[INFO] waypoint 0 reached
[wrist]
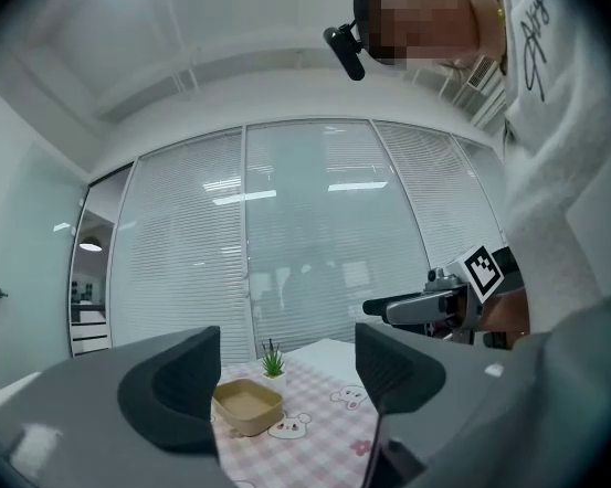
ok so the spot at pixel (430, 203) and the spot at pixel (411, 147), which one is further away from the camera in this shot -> The more distant is the spot at pixel (411, 147).
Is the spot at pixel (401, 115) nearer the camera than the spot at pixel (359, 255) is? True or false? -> false
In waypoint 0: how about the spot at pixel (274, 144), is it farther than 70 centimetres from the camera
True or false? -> true
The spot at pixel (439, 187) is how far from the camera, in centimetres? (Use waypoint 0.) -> Close to 115 centimetres.
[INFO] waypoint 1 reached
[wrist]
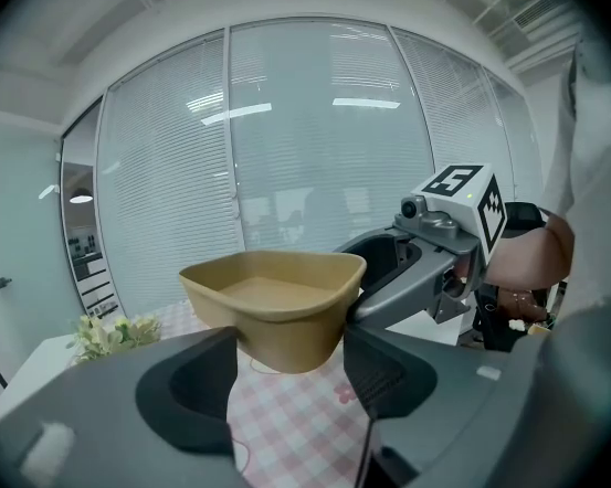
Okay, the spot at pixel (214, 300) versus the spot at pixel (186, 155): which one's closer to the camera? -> I'd say the spot at pixel (214, 300).
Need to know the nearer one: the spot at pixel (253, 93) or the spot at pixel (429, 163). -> The spot at pixel (253, 93), I think.
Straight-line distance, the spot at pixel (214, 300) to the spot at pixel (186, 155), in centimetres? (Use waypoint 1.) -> 99 centimetres
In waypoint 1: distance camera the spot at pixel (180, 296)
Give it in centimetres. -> Roughly 83 centimetres.
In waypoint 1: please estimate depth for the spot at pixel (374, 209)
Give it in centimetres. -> Its depth is about 82 centimetres.
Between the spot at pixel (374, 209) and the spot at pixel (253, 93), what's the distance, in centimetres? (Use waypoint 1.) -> Just about 88 centimetres.
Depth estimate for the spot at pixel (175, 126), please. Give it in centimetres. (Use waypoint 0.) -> Close to 118 centimetres.
